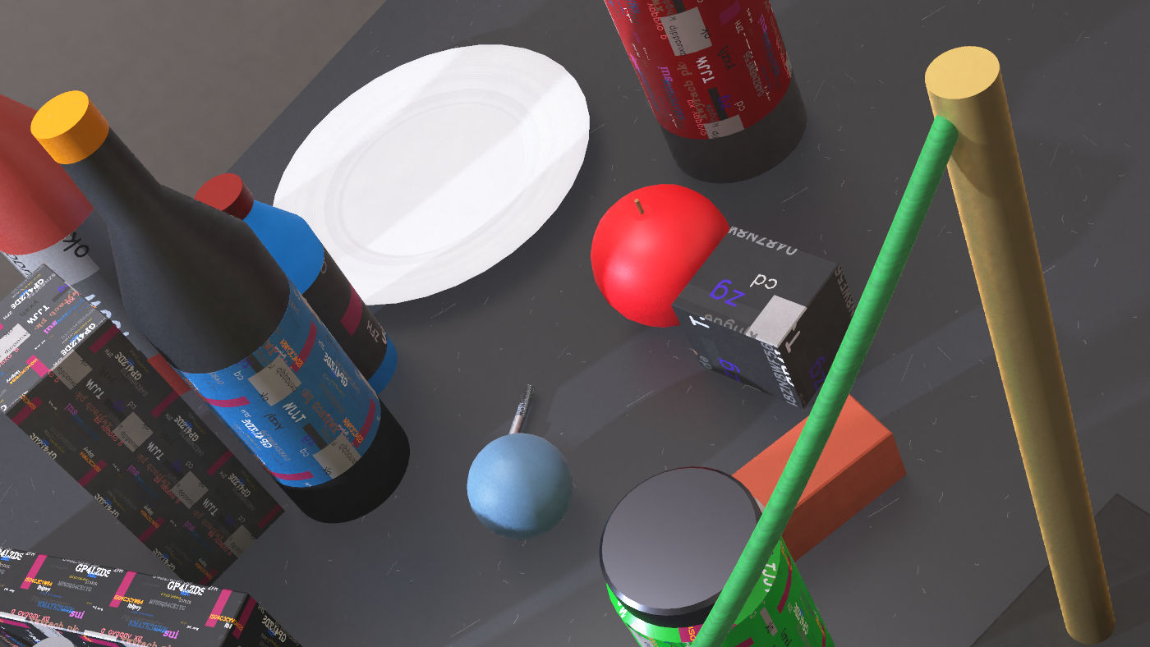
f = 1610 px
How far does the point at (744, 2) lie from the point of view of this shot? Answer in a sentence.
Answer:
I'd say 35.4 in.
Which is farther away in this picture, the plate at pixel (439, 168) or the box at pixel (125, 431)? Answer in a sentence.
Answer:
My answer is the plate.
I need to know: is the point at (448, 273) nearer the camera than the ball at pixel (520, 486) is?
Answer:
nope
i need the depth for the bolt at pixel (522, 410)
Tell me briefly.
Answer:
Around 36.4 in.
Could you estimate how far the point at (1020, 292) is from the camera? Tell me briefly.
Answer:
Estimated at 20.9 in.
